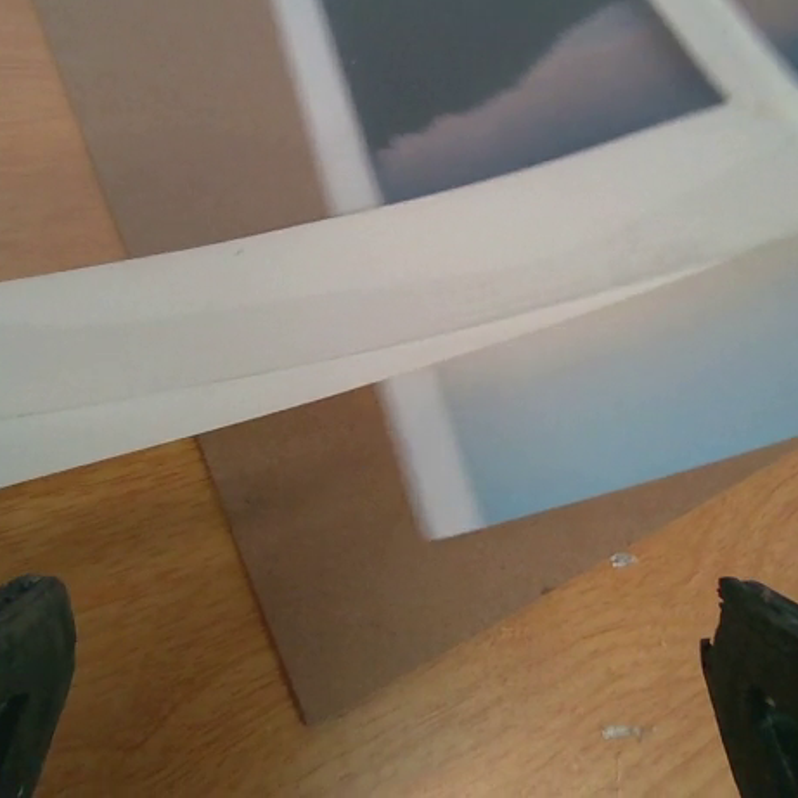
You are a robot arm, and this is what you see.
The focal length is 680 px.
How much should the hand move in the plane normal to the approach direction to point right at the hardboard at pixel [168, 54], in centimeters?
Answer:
6.8cm to the left, then 7.1cm up
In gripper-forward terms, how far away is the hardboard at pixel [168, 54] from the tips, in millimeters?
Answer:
154mm
